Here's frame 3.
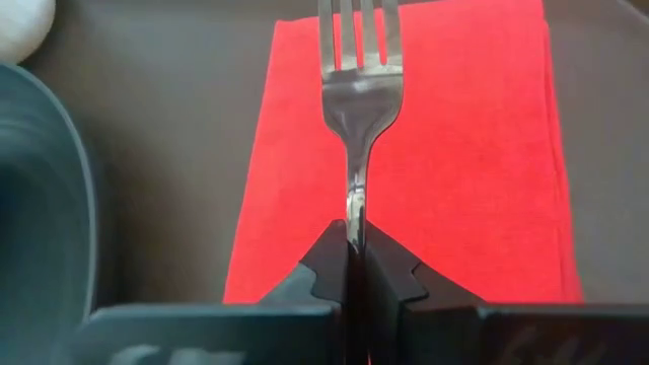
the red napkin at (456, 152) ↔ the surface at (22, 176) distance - 7.9 inches
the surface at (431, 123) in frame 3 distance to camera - 4.7 inches
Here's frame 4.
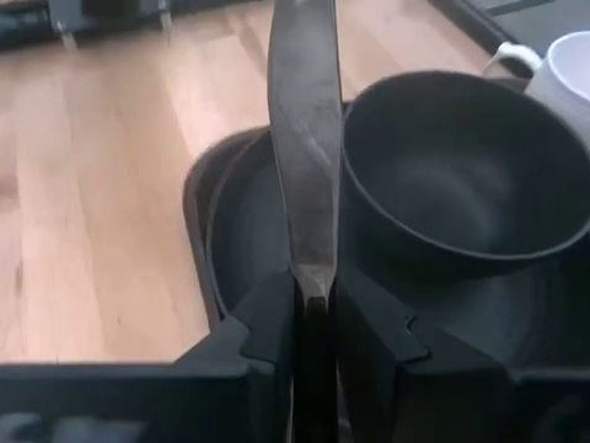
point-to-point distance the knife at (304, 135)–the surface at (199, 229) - 7.9 inches
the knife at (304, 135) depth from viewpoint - 4.1 inches
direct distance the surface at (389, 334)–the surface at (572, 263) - 9.9 inches
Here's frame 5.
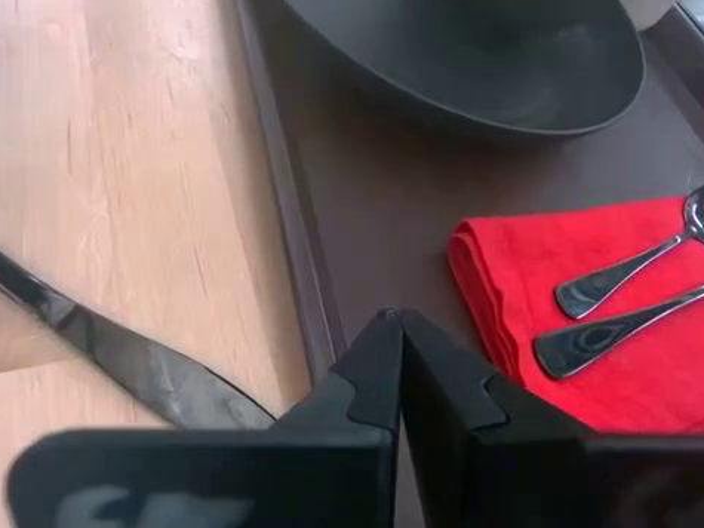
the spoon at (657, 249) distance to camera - 9.8 inches
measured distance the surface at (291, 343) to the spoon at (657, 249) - 7.8 inches
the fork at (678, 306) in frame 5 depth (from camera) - 9.2 inches
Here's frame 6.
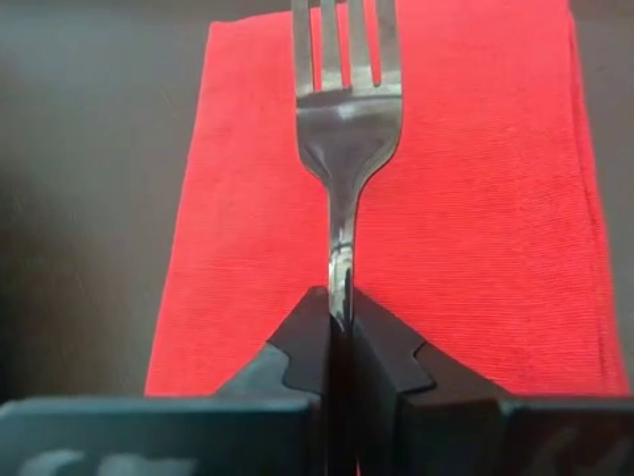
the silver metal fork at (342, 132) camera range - 3.9 inches
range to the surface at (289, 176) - 4.9 inches
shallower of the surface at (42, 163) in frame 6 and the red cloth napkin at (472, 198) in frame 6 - the red cloth napkin at (472, 198) in frame 6
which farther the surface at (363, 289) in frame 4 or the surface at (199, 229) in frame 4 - the surface at (199, 229) in frame 4
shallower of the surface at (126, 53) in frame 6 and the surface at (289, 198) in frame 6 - the surface at (289, 198) in frame 6
